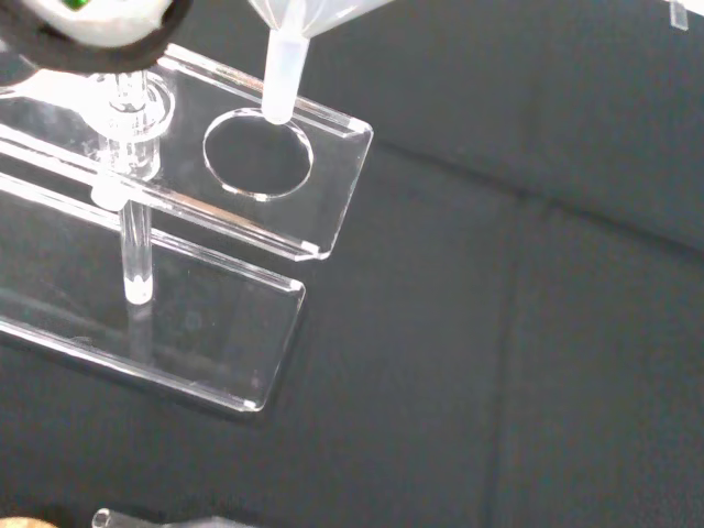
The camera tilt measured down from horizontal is 57 degrees.
